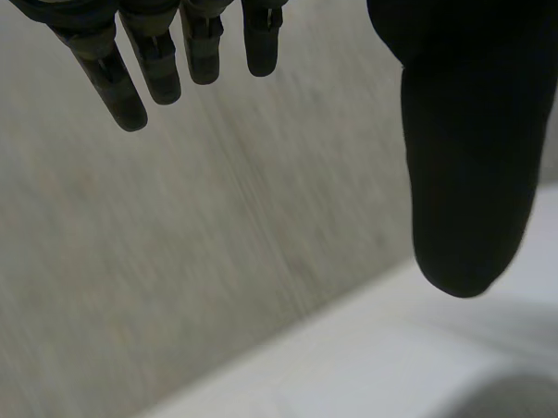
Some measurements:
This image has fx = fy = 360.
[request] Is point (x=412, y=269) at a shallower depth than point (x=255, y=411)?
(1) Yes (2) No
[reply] 2
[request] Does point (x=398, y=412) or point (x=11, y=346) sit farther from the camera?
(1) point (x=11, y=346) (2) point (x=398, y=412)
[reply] 1
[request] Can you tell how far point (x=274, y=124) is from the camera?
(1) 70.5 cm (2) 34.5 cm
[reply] 1
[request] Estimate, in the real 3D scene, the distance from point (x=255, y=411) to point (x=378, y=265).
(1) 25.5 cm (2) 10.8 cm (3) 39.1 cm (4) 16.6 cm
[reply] 3
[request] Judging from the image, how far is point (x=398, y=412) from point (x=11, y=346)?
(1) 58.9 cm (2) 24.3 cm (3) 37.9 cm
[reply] 1
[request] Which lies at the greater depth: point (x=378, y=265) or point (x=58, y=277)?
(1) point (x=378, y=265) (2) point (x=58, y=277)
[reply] 1
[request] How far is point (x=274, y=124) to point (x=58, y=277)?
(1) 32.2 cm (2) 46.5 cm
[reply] 2
